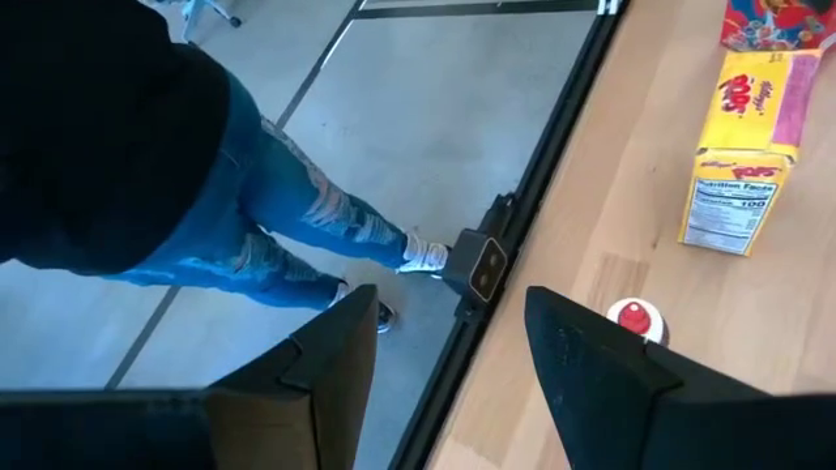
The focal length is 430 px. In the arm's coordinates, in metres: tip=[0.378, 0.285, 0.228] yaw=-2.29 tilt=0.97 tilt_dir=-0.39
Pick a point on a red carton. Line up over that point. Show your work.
Red carton: at (767, 25)
Going straight down, the gripper lands at: (579, 417)
Gap right in the image ≈ 0.196 m
Gap up in the image ≈ 0.266 m
Image right, in the arm's axes = (cos(yaw), sin(yaw)) = (cos(-2.29), sin(-2.29)) = (-0.659, -0.752)
Image up, in the arm's axes = (-sin(yaw), cos(yaw)) = (0.752, -0.659)
Move = gap right × image right + gap up × image up = 0.196 × (-0.659, -0.752) + 0.266 × (0.752, -0.659) = (0.071, -0.323) m
Goal = tip + move = (0.378, 0.285) + (0.071, -0.323) = (0.449, -0.038) m
Length of the move = √(0.071² + (-0.323)²) = 0.331 m
Lined up before the move (within 0.02 m)? 0.331 ≥ 0.02, so no
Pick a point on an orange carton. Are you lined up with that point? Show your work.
Orange carton: at (747, 152)
Going straight down, the gripper lands at: (579, 417)
Gap right in the image ≈ 0.115 m
Gap up in the image ≈ 0.102 m
Image right, in the arm's axes = (cos(yaw), sin(yaw)) = (cos(-2.29), sin(-2.29)) = (-0.659, -0.752)
Image up, in the arm's axes = (-sin(yaw), cos(yaw)) = (0.752, -0.659)
Move = gap right × image right + gap up × image up = 0.115 × (-0.659, -0.752) + 0.102 × (0.752, -0.659) = (0.001, -0.154) m
Goal = tip + move = (0.378, 0.285) + (0.001, -0.154) = (0.379, 0.131) m
Length of the move = √(0.001² + (-0.154)²) = 0.154 m
Lined up (within 0.02 m)? 0.154 ≥ 0.02, so no
